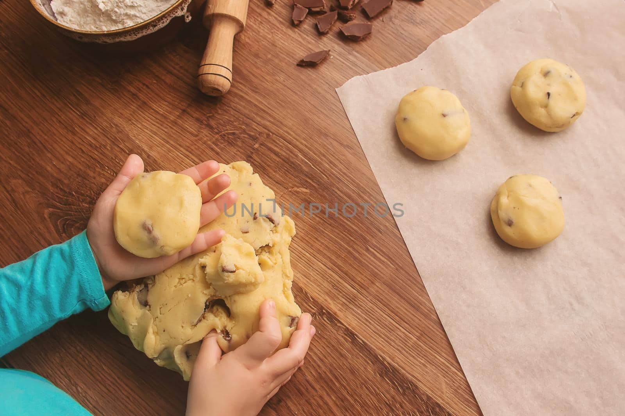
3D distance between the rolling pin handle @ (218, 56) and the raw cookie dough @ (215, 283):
21.3 centimetres
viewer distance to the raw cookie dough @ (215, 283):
37.8 centimetres
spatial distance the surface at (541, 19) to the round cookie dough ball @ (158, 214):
42.1 centimetres
